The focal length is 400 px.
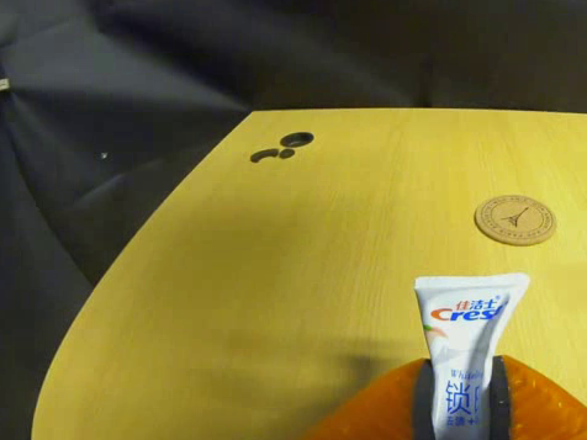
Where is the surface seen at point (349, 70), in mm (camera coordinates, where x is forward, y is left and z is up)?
(632, -80, 287)

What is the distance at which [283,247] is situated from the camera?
0.415m

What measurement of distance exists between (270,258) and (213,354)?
0.426 feet

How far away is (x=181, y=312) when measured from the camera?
1.188 ft

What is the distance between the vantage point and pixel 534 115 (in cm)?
58.0

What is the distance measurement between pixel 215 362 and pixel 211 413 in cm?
5.0

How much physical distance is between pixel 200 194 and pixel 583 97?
66.0 cm

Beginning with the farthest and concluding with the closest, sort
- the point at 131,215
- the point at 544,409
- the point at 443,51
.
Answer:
the point at 131,215, the point at 443,51, the point at 544,409

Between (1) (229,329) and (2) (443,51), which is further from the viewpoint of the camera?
(2) (443,51)

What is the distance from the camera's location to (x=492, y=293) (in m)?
0.125

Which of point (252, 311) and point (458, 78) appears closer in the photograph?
point (252, 311)

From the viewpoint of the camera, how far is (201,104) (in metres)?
0.715

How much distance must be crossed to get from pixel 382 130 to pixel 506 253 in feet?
1.150

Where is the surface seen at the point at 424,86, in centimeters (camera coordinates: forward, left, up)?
(62.5, -21.6, 26.5)

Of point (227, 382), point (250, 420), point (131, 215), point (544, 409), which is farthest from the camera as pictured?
point (131, 215)

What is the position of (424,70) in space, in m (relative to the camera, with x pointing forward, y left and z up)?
(0.600, -0.206, 0.289)

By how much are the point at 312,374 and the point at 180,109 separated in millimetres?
599

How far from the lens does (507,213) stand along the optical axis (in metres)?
0.390

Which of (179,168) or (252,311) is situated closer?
(252,311)

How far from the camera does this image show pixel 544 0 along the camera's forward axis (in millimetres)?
425

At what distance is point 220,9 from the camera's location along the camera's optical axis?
0.583 meters

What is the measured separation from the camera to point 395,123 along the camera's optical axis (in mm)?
631

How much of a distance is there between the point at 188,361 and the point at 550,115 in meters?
0.698
